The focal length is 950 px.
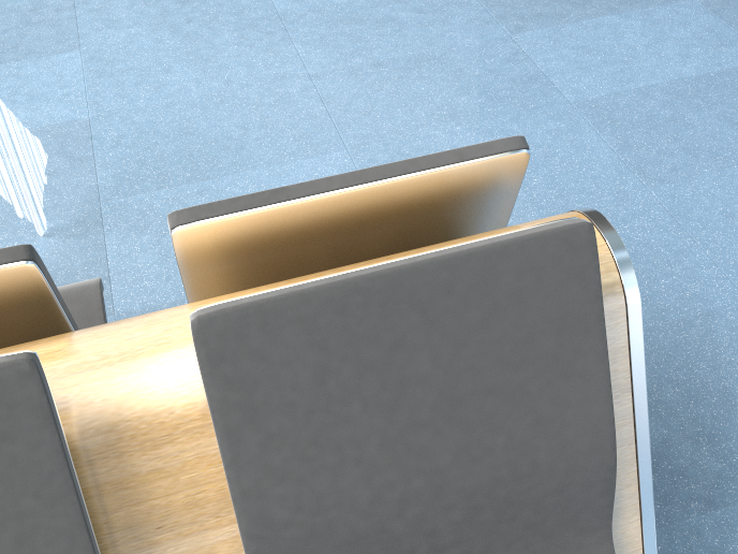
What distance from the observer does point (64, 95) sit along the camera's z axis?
323 centimetres

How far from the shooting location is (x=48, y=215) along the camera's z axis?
2720 millimetres

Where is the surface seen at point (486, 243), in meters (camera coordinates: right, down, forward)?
(0.14, -0.04, 1.12)

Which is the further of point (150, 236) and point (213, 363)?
point (150, 236)

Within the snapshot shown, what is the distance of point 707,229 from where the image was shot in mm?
2489

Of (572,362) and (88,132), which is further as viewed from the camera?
(88,132)

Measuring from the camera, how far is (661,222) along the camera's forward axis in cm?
252

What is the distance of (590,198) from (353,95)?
91cm

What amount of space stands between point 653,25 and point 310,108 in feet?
4.24

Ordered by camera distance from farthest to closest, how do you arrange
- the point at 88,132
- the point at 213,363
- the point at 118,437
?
the point at 88,132
the point at 118,437
the point at 213,363

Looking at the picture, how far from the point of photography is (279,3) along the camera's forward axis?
12.0 feet

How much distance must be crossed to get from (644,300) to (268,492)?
4.68 feet

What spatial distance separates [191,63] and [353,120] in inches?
28.2

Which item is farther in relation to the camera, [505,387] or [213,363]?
[505,387]

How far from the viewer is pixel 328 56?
10.9ft

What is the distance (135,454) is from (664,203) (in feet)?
6.05

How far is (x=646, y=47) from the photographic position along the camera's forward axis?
10.6 ft

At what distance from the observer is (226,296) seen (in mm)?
1250

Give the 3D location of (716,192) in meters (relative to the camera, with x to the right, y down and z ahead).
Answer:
(0.96, -0.23, 2.61)

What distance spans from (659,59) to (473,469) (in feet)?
7.74

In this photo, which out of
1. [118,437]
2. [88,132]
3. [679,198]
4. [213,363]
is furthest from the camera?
[88,132]

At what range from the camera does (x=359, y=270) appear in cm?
110

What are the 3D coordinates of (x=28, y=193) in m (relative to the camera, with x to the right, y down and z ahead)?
(-0.91, -0.22, 2.56)
